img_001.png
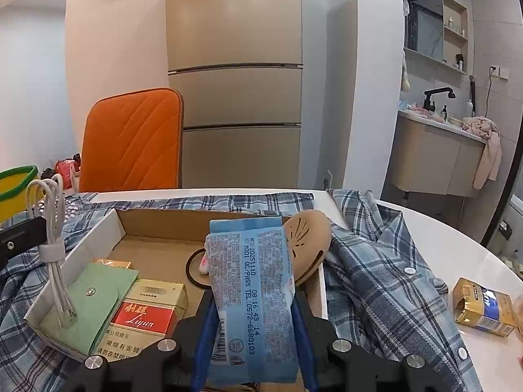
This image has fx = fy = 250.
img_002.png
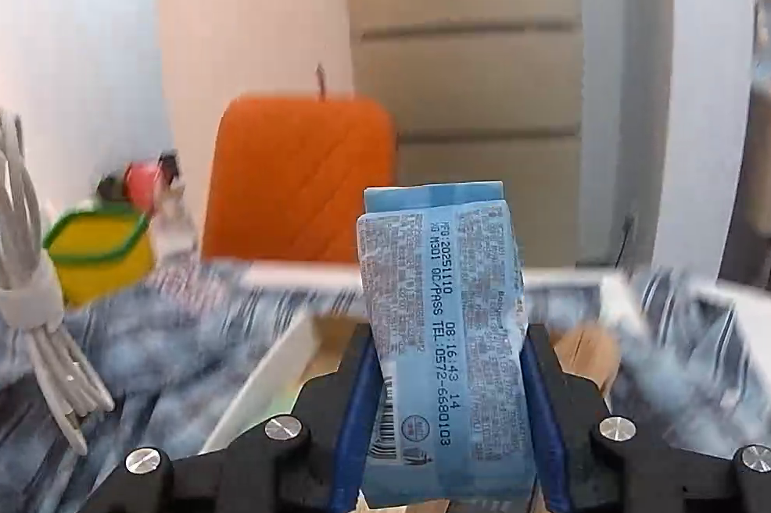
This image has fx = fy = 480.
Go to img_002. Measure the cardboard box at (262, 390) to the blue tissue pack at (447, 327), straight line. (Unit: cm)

About 27.0 centimeters

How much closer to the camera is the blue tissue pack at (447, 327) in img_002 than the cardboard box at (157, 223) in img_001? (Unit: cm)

17.3 centimeters

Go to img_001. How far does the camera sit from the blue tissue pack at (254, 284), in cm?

About 11.1 centimeters

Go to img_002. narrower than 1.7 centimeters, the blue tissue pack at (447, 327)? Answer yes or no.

No

